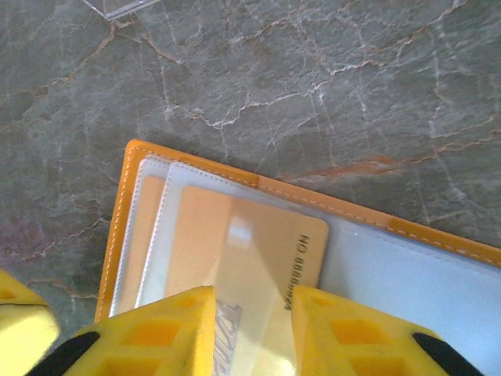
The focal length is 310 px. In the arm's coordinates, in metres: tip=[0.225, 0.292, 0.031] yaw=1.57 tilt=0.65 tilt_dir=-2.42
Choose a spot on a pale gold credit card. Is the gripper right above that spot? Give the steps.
Pale gold credit card: pixel (235, 251)
Where the gripper would land: (263, 294)
Offset right in the image ≈ -0.010 m
Offset up in the image ≈ 0.013 m
Image right, in the arm's axes = (cos(yaw), sin(yaw)) = (cos(1.57), sin(1.57)) = (0.001, 1.000)
Image up, in the arm's axes = (-sin(yaw), cos(yaw)) = (-1.000, 0.001)
Move = offset right · image right + offset up · image up = -0.010 · (0.001, 1.000) + 0.013 · (-1.000, 0.001) = (-0.013, -0.010) m
New position = tip + move = (0.225, 0.292) + (-0.013, -0.010) = (0.212, 0.282) m
Length of the move = √((-0.013)² + (-0.010)²) = 0.016 m
Lined up (within 0.02 m)? 0.016 < 0.02, so yes
